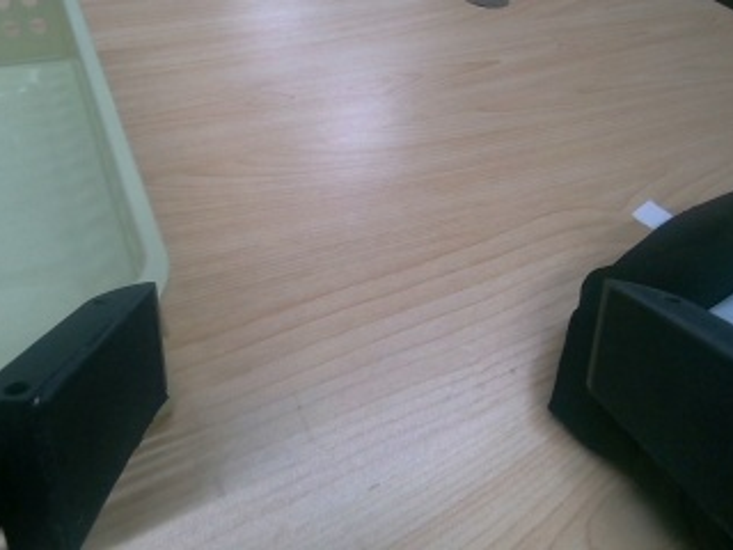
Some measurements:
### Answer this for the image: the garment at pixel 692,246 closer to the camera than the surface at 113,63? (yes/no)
Yes.

